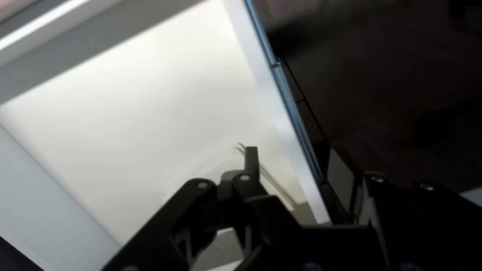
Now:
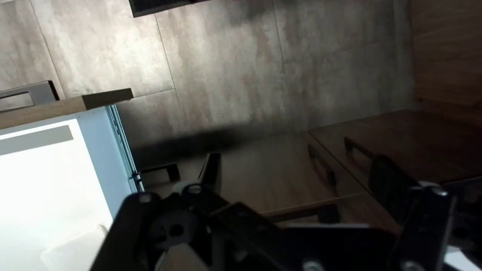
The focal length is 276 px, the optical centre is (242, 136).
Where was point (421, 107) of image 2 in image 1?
out of view
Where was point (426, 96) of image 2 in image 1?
out of view
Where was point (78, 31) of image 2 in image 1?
out of view
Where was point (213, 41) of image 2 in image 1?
out of view
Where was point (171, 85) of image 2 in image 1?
out of view
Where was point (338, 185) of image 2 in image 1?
out of view
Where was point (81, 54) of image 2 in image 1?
out of view
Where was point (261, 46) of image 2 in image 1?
out of view
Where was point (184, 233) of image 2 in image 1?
on the gripper
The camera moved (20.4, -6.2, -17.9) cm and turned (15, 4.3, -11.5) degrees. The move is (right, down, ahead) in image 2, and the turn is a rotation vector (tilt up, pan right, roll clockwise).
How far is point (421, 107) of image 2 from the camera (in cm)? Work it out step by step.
Same point in image 1: out of view, so can't triangulate
Depth by eye ≈ 107.5 cm
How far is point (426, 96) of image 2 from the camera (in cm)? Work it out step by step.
Same point in image 1: out of view, so can't triangulate
Depth by eye ≈ 100.0 cm
